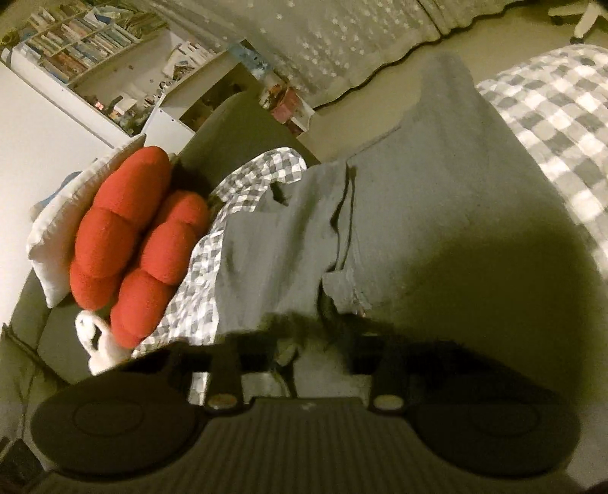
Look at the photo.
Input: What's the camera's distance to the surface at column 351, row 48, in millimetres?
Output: 1278 mm
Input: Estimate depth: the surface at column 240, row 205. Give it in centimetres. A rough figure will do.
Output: 47 cm
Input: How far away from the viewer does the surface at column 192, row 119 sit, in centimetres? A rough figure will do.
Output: 129 cm
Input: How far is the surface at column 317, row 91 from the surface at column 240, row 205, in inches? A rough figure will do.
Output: 57 in
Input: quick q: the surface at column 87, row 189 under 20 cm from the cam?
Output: no
